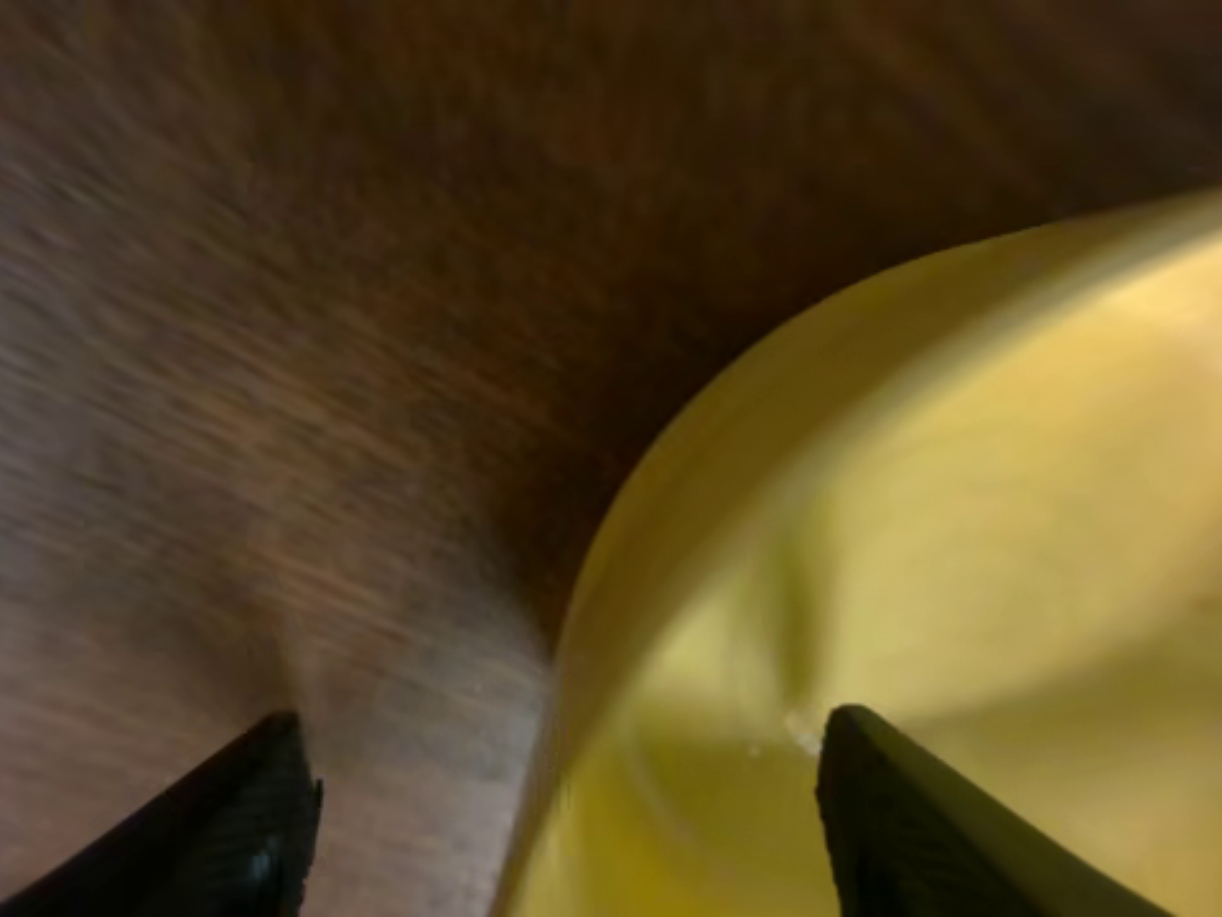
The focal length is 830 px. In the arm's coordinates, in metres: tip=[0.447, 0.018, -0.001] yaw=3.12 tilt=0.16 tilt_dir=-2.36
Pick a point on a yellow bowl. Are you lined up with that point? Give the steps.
Yellow bowl: at (999, 520)
Where the gripper would land: (561, 715)
Gap right in the picture ≈ 0.056 m
Gap up in the picture ≈ 0.023 m
Picture right, in the arm's axes = (cos(yaw), sin(yaw)) = (cos(3.12), sin(3.12)) = (-1.000, 0.022)
Picture up, in the arm's axes = (-sin(yaw), cos(yaw)) = (-0.022, -1.000)
Move = gap right × picture right + gap up × picture up = 0.056 × (-1.000, 0.022) + 0.023 × (-0.022, -1.000) = (-0.057, -0.022) m
New position = tip + move = (0.447, 0.018) + (-0.057, -0.022) = (0.390, -0.004) m
Length of the move = √((-0.057)² + (-0.022)²) = 0.061 m
Lined up (within 0.02 m)? 0.061 ≥ 0.02, so no
